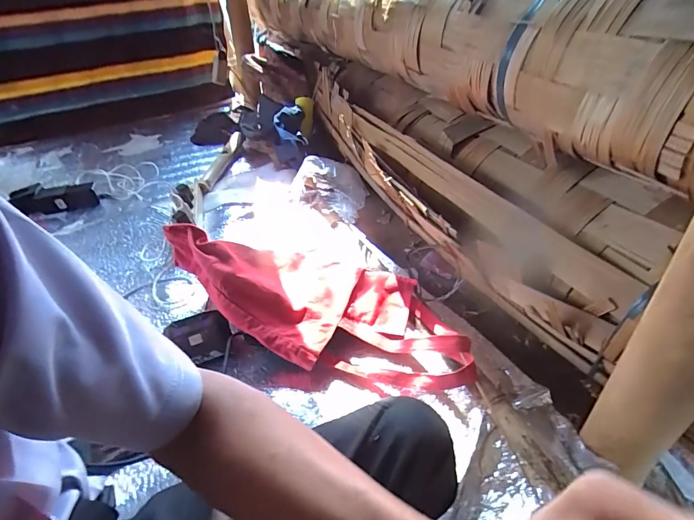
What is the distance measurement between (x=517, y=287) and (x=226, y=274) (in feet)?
1.53

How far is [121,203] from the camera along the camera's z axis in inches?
43.58

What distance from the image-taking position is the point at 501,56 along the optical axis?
0.55 m

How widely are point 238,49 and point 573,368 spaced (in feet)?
5.23

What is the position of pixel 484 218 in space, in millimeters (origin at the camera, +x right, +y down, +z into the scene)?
(258, -79, 708)

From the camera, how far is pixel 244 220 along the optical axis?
985 mm

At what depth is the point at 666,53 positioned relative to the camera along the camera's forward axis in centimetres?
37.9

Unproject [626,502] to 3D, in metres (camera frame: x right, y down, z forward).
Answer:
(0.102, 0.089, 0.139)

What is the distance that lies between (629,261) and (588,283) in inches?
2.21

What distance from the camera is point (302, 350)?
61.0 cm

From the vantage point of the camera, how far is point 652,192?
54.2 centimetres

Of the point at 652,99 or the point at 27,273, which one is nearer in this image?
the point at 27,273

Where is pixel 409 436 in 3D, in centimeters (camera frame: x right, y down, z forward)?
(6.5, 18.3, 39.0)

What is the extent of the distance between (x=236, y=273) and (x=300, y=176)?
18.95 inches

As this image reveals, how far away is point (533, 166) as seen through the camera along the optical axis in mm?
660

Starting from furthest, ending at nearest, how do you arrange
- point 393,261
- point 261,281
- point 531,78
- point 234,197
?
point 234,197 > point 393,261 > point 261,281 > point 531,78

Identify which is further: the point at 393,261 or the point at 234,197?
the point at 234,197

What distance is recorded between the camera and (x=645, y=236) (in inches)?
19.74

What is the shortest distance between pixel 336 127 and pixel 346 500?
3.318 feet

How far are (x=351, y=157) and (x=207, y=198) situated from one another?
0.42 metres

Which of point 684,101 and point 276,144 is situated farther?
point 276,144

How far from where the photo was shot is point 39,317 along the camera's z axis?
195mm

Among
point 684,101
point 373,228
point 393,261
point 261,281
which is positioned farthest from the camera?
point 373,228
